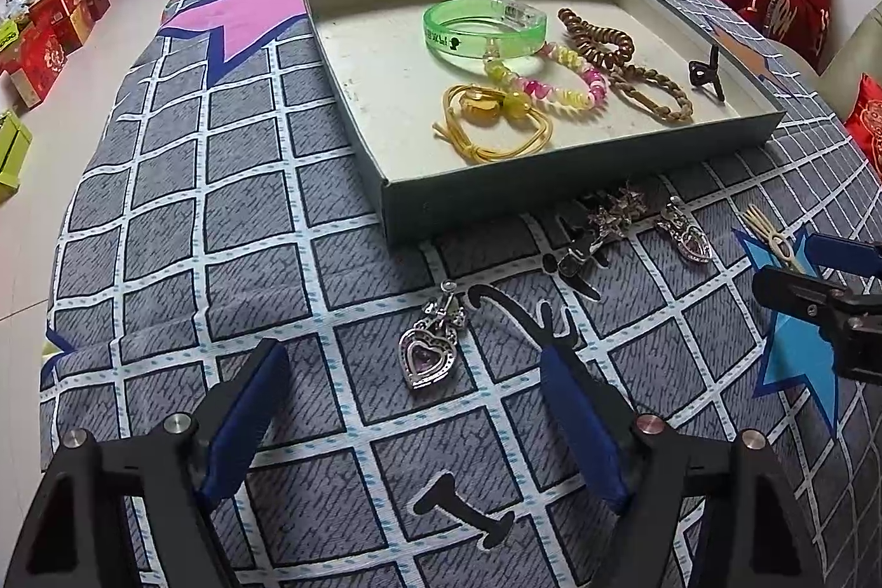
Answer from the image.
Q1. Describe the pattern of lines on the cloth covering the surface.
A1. Pale lines with small blue dashes cross to form a grid of dark grey squares.

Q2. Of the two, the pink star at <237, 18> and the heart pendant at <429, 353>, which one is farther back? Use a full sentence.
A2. Checking the pink star at <237, 18> against the heart pendant at <429, 353>, the farther from the camera turns out to be the pink star.

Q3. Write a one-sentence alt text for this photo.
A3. Robot gripper jaws reach over a patterned cloth where small silvery trinkets lie beside a shallow box of bracelets and hair ties.

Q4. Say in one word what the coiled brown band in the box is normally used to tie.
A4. Hair

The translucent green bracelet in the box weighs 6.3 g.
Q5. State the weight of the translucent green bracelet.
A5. The translucent green bracelet weighs 6.3 g.

